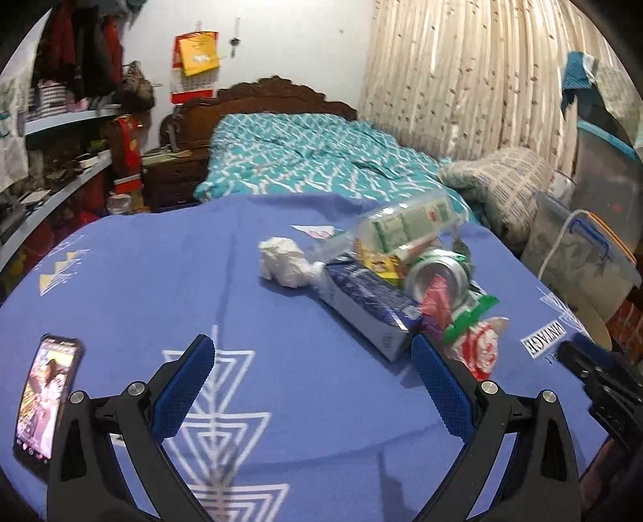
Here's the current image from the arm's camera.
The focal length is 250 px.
### Is a left pan the correct fix for the red-and-white wrapper being off-centre? Return JSON.
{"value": "no"}

### If you packed items into a bag while scanning the picture left to right, would the red-and-white wrapper go in after the crumpled white tissue? Return JSON.
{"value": "yes"}

### A horizontal line sweeps up the photo from the bottom edge. Which of the crumpled white tissue or the red-and-white wrapper does it touch first? Return JSON.
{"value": "the red-and-white wrapper"}

### With a dark bar growing down from the image's top, would the crumpled white tissue stay uncovered longer than the red-and-white wrapper? Return JSON.
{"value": "no"}

